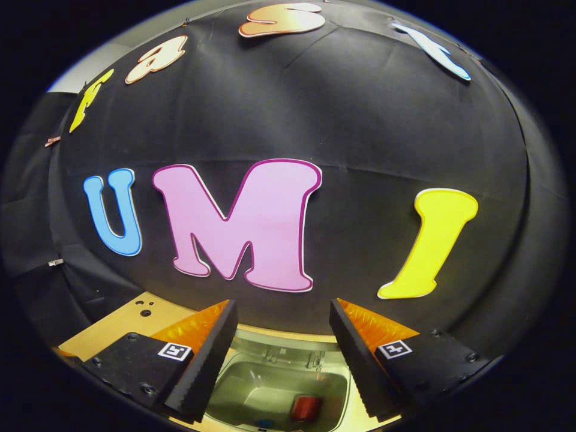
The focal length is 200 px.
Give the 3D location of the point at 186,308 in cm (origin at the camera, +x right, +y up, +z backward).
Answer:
(-40.3, -41.8, -61.0)

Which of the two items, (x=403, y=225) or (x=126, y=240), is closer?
(x=403, y=225)

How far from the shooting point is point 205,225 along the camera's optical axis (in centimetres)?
34.9

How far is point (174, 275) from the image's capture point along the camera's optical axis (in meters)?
0.451

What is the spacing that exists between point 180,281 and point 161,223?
21.2 cm

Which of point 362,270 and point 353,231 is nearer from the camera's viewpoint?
point 353,231

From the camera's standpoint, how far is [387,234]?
29.9 centimetres

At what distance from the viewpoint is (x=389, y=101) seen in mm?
227

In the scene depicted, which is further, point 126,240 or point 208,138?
point 126,240

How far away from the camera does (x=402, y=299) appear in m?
0.351

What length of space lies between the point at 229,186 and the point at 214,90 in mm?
215

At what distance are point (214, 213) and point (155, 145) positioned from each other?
0.223 meters

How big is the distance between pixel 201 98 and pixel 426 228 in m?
0.488

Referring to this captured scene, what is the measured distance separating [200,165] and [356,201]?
27.7cm

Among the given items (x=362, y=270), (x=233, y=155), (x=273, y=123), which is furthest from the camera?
(x=362, y=270)

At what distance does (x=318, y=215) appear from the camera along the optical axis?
309mm

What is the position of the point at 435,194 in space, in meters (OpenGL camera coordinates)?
(0.247, 0.043, -0.250)

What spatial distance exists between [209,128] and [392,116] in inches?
12.20

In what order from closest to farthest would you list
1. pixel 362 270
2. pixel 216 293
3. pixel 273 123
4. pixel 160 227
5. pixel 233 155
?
pixel 273 123 → pixel 233 155 → pixel 362 270 → pixel 160 227 → pixel 216 293

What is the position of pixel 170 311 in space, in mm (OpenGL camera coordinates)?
(-482, -441, -591)

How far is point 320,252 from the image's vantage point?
1.095 feet

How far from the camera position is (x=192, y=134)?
11.64 inches

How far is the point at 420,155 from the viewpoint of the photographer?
0.244 meters
